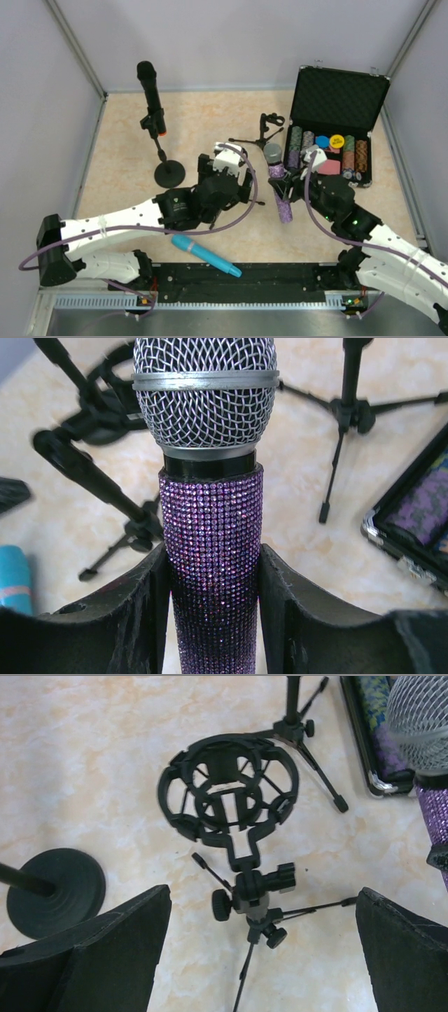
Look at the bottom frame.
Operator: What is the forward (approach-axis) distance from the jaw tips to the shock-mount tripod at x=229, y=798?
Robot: 8.3 centimetres.
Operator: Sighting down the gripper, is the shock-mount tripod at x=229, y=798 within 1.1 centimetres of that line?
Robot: No.
